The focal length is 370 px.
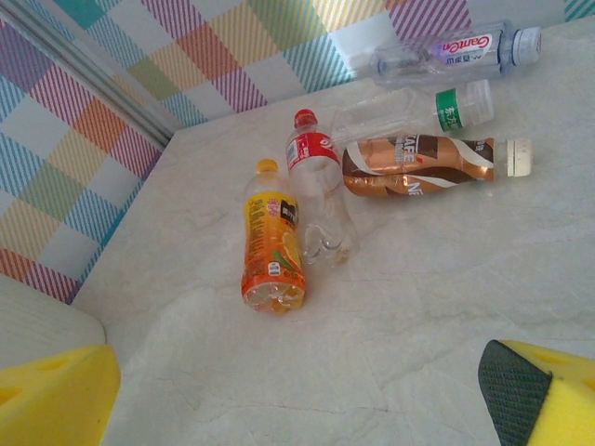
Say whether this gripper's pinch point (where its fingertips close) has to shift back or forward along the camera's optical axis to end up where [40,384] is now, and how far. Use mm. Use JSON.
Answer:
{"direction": "back", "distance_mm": 23}

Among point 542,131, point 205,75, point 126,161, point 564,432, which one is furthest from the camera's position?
point 126,161

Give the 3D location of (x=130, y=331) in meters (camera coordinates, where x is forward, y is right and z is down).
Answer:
(0.523, -0.234, 0.154)

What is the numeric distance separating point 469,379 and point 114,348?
0.470m

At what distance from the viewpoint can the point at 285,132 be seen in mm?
578

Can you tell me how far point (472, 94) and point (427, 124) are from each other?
0.158 ft

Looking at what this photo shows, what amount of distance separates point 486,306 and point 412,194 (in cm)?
12.2

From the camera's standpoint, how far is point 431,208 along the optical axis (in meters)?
0.356

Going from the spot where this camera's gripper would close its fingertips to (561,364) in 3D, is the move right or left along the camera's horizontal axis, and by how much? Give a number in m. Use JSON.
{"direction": "right", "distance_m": 0.053}

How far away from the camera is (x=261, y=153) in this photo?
58.3 centimetres

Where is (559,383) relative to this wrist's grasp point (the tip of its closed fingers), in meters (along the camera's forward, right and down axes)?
(-0.026, 0.047, -0.006)

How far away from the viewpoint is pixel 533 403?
7.3 cm

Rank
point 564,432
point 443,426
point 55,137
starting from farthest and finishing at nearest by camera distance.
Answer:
1. point 55,137
2. point 443,426
3. point 564,432

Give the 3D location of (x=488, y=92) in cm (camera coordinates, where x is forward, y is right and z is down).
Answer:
(34.1, 18.4, -12.4)

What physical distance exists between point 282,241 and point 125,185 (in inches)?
23.23

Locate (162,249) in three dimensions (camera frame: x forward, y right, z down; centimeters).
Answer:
(59.6, -21.4, 4.1)

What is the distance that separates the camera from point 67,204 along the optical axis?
73.0 cm

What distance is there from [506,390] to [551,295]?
0.227 meters

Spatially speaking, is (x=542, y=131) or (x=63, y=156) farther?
(x=63, y=156)

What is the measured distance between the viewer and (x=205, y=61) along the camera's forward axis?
2.077 ft

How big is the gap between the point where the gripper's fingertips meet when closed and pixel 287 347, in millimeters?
282

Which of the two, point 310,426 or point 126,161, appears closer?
point 310,426

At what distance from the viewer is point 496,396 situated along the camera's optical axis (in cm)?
8.6

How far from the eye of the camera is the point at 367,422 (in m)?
0.284

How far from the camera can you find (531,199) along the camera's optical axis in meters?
0.306

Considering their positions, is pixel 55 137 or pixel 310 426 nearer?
pixel 310 426

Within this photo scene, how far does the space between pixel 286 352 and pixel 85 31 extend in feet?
2.252
